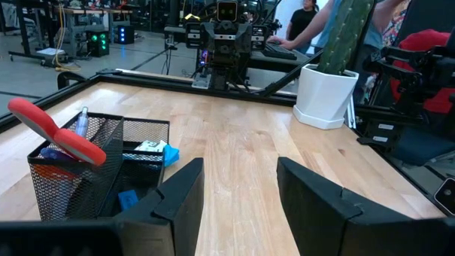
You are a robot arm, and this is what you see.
Prompt: What planar nudge makes the fingers point straight at the small blue eraser at <128, 196>, in cm? Count right and down as positive.
Response: -11.9, 13.2

Prompt: How far to the side of the end effector does the blue pen at <83, 120> lie, in cm? Count right as positive.
Response: -15.2

Prompt: Along the gripper's forward direction, how far do the fingertips have left to the blue pen at <83, 120>, in cm?
Response: 14.5

